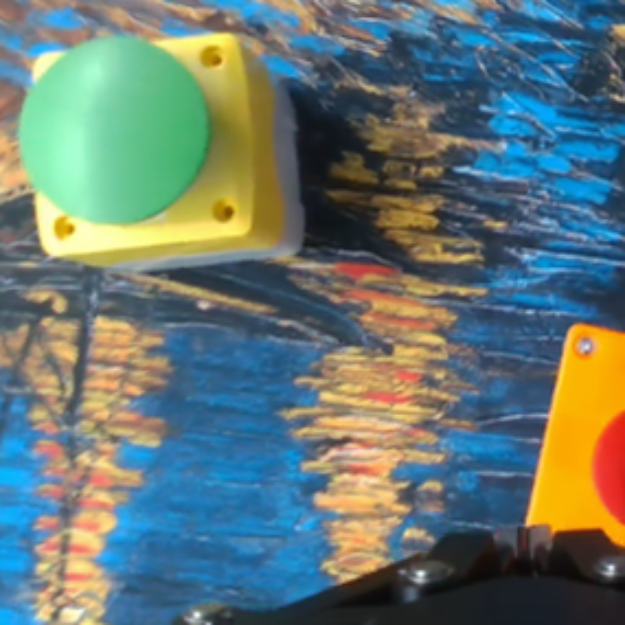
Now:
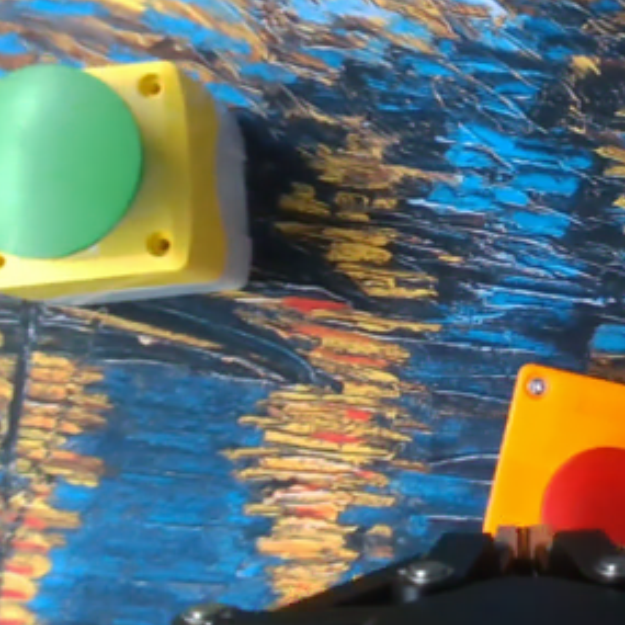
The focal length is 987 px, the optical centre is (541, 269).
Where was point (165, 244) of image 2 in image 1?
[229, 211]
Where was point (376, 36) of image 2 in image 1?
[421, 7]
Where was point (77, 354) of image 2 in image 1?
[138, 318]
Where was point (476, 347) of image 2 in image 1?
[521, 310]
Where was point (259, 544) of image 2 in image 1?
[316, 500]
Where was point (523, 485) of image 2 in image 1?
[573, 441]
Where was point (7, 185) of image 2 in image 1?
[80, 154]
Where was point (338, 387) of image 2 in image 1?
[389, 349]
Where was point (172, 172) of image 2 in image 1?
[236, 141]
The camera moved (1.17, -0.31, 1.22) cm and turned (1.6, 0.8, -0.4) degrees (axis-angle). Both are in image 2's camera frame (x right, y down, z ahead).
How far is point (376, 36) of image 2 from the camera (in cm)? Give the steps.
Same point in image 1: (421, 7)
Lens distortion: small
Corrected for the turn = (421, 7) rotated by (-1.6, -0.8, 0.4) degrees = (410, 35)
Shift in x = 410 - 376 = 34 px
Pixels from centre = 410 - 541 = -131 px
Depth = (focal length * move right - pixels from centre * move ahead) / shift = (987 * 1.17 - (-131) * 1.22) / 34 = (1154.79 - (-159.82)) / 34 = 1314.61 / 34 = 38.7 cm
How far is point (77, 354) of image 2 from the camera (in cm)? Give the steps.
Same point in image 1: (138, 318)
Lens distortion: small
Corrected for the turn = (138, 318) rotated by (-1.6, -0.8, 0.4) degrees = (121, 343)
Shift in x = 121 - 77 = 44 px
Pixels from centre = 121 - 541 = -420 px
Depth = (focal length * move right - pixels from centre * move ahead) / shift = (987 * 1.17 - (-420) * 1.22) / 44 = (1154.79 - (-512.4)) / 44 = 1667.19 / 44 = 37.9 cm
